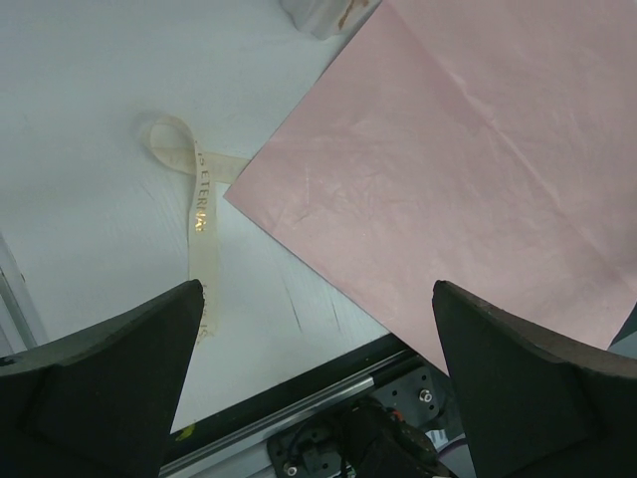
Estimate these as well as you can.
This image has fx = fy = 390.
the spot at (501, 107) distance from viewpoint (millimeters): 454
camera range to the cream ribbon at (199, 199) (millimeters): 348
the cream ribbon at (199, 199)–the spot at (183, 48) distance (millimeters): 132
